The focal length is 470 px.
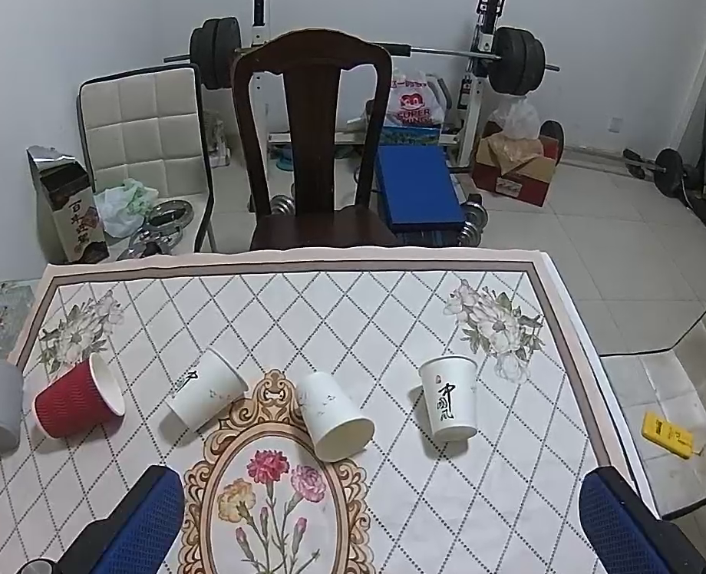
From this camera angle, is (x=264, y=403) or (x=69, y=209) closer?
(x=264, y=403)

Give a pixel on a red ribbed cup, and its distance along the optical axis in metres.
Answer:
[80, 398], 0.492 metres

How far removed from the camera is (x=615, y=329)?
64.86 inches

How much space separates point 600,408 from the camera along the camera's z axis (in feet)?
1.89

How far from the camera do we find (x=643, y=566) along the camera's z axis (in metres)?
0.07

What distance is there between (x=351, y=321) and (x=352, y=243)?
2.179ft

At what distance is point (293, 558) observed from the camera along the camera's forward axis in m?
0.44

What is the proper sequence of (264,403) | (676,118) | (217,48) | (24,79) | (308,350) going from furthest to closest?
1. (676,118)
2. (217,48)
3. (24,79)
4. (308,350)
5. (264,403)

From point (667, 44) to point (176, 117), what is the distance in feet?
8.58

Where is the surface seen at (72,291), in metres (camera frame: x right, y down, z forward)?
(-0.481, -0.004, 0.710)

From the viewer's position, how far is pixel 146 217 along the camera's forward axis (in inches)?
51.33

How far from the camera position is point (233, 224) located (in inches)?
79.35

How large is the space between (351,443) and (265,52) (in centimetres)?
101.2

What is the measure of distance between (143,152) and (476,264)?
1.10 m

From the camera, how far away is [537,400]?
589mm

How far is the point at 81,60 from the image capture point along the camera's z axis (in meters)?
1.21

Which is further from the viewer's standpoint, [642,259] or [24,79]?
[642,259]

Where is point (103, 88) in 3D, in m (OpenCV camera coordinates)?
(-0.763, -0.621, 1.214)

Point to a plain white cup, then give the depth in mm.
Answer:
(336, 416), 494 mm
